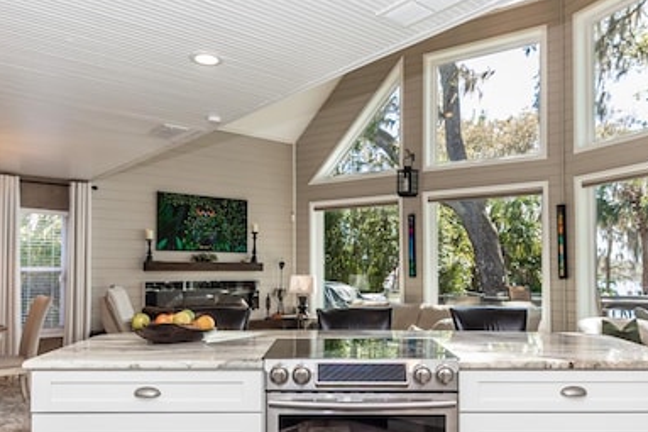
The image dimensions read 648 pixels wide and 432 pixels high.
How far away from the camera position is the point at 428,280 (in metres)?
7.45

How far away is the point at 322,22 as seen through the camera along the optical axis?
9.51 ft

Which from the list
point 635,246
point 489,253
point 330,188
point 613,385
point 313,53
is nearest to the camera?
point 613,385

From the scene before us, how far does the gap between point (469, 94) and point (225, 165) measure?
3757mm

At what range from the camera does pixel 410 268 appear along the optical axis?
7575mm

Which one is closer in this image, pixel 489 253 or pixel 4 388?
pixel 4 388

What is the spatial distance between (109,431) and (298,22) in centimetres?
207

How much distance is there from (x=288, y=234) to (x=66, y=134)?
4.58 meters

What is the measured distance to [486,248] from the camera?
7.12 meters

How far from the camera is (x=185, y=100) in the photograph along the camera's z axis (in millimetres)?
4161

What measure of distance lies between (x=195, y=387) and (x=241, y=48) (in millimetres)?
1901

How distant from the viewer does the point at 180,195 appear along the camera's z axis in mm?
8215

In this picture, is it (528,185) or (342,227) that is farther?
(342,227)

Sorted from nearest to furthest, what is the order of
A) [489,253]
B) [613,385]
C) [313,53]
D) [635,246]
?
[613,385], [313,53], [635,246], [489,253]

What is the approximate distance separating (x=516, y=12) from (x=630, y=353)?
18.5ft

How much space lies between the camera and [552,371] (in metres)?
2.10

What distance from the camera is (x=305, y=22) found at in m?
2.90

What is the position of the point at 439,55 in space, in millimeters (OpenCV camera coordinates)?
(1578, -2161, 7671)

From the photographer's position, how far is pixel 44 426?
7.19ft

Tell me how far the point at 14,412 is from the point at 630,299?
19.8 ft

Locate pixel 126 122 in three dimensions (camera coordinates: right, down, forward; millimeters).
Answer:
(-1606, -746, 4767)

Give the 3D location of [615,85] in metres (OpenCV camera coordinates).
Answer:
(3.15, -1.40, 5.95)
